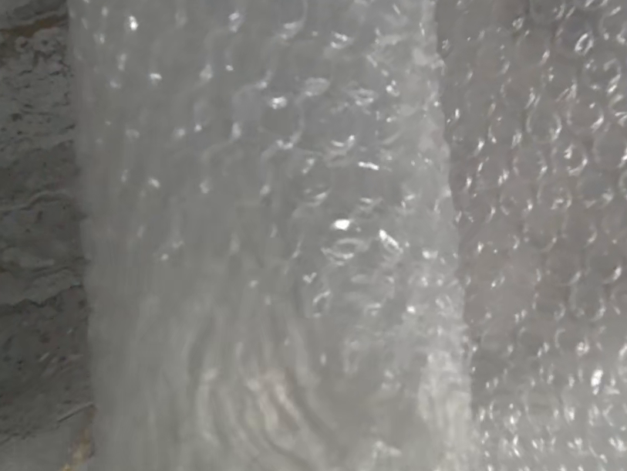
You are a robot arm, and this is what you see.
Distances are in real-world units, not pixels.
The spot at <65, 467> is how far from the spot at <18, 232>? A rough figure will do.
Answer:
0.06 m
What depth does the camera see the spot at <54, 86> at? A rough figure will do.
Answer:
0.15 m
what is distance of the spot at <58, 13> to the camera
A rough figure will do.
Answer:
0.15 m
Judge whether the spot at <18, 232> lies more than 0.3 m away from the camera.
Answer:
no
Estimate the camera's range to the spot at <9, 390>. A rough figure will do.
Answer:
0.14 m
